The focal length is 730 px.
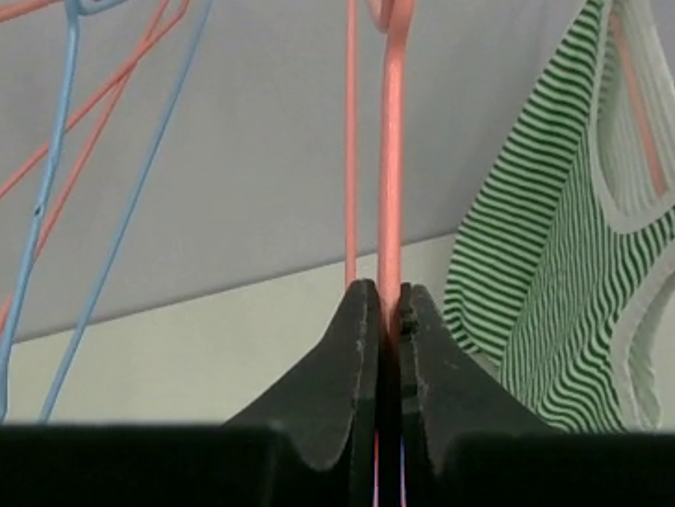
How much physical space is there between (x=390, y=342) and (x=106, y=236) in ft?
1.905

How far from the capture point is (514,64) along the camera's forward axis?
665mm

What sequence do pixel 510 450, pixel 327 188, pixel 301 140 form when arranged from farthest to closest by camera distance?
pixel 327 188, pixel 301 140, pixel 510 450

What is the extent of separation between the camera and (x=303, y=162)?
0.666 meters

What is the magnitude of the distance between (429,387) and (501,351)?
579mm

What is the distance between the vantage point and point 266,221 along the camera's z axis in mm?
705

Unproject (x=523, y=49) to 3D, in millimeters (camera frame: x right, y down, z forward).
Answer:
(175, -192, 656)

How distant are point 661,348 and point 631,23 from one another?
359 millimetres

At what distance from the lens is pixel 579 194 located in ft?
1.744

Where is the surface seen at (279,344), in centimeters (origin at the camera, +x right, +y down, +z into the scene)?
(-5.4, 8.6, 70.6)

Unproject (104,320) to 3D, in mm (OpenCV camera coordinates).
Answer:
(-222, 63, 724)

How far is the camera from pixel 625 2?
492 millimetres

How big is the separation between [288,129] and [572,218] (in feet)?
0.835

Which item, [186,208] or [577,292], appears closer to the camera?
[577,292]

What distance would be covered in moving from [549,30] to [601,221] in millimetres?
255

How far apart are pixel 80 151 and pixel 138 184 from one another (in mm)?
51

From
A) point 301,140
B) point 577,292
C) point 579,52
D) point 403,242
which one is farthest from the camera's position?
point 403,242

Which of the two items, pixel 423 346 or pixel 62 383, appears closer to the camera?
pixel 423 346

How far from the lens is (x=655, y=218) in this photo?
39.3 centimetres

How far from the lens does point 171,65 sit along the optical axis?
1.819ft

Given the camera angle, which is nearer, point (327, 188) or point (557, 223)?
point (557, 223)

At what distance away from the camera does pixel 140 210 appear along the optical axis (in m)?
0.643

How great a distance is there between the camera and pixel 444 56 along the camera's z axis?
633mm
